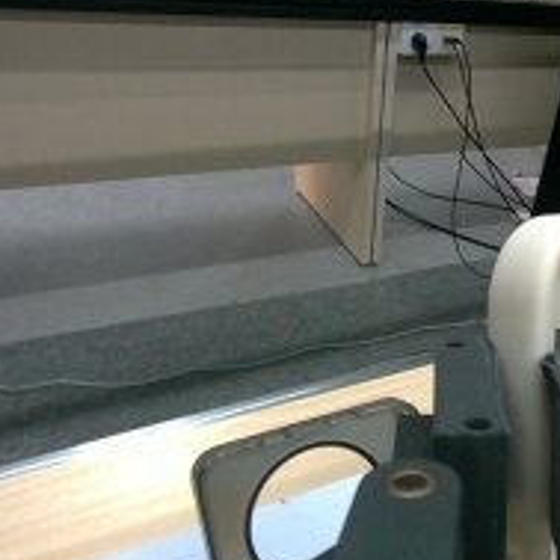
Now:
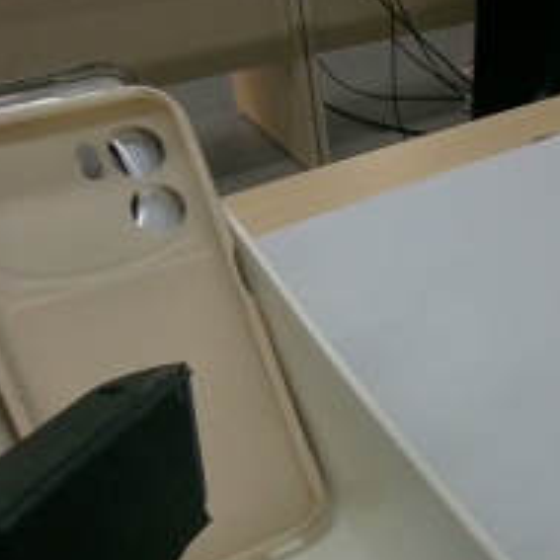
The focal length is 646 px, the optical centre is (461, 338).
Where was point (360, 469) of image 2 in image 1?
out of view
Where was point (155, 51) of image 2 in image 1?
[238, 137]
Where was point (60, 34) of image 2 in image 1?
[155, 111]
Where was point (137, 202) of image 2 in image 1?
hidden
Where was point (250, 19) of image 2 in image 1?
[332, 119]
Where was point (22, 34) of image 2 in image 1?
[120, 107]
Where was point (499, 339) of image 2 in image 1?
out of view
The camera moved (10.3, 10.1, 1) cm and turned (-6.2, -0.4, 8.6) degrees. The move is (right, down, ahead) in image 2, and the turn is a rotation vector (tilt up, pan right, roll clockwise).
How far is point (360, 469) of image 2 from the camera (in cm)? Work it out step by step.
Same point in image 1: out of view, so can't triangulate
Depth by eye ≈ 20.3 cm
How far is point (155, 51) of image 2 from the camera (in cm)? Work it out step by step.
Same point in image 1: (238, 137)
Lens distortion: small
Without the rotation = (238, 137) rotated by (6.2, 0.4, -8.6) degrees = (201, 96)
Shift in x = 201 - 155 = 46 px
Pixels from centre = 201 - 461 = -260 px
Depth = (focal length × move right - pixels from centre × move ahead) / shift = (646 × 10.3 - (-260) × 1) / 46 = (6653.8 - (-260)) / 46 = 6913.8 / 46 = 150.3 cm
